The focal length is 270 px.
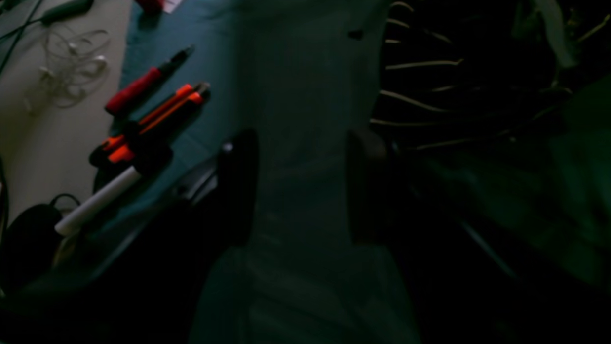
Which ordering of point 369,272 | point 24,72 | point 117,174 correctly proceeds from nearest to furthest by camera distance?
point 369,272 < point 117,174 < point 24,72

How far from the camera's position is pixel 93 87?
15.60 inches

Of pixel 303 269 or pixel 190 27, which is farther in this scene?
pixel 190 27

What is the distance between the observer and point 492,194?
224 millimetres

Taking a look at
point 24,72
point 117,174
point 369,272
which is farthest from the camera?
point 24,72

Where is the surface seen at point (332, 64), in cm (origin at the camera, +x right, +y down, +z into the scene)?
(3.3, -12.7, 31.7)

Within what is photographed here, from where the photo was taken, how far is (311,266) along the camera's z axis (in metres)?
0.238

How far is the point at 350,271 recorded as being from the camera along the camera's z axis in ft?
0.754

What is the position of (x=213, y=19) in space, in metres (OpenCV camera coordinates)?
(-0.134, -0.225, 0.397)

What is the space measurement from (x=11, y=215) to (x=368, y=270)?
44.3 centimetres

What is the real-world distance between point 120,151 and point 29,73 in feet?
1.024

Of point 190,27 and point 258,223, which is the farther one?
point 190,27

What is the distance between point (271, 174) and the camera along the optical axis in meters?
0.281

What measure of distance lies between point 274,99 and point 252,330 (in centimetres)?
23.9

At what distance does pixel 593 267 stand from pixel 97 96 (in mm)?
576

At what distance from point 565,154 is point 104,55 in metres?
0.594

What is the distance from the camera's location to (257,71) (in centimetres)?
33.9

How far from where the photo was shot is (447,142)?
0.786 ft

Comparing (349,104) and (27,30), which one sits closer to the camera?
(349,104)

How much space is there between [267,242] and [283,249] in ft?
0.058

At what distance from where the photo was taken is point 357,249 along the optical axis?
0.236 metres

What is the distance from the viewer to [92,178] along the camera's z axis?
0.330 metres

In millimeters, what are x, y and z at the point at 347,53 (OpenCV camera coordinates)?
(50, -141, 319)
